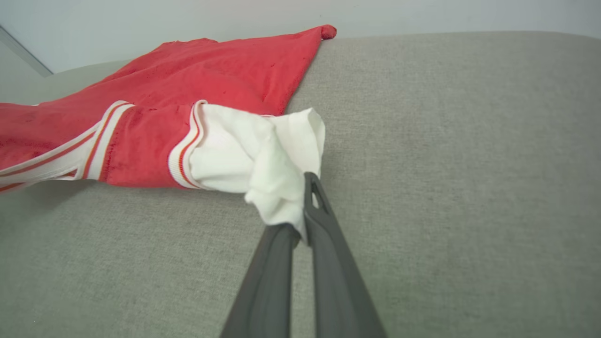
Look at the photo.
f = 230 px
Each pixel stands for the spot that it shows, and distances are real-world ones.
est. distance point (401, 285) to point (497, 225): 8 cm
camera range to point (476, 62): 25 cm
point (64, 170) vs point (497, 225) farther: Point (64, 170)
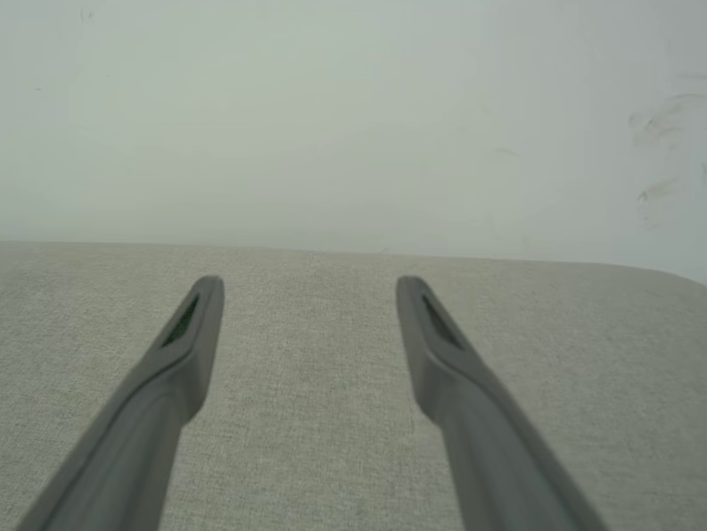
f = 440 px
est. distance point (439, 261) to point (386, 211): 19 cm
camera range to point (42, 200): 66 cm
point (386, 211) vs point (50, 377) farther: Point (386, 211)
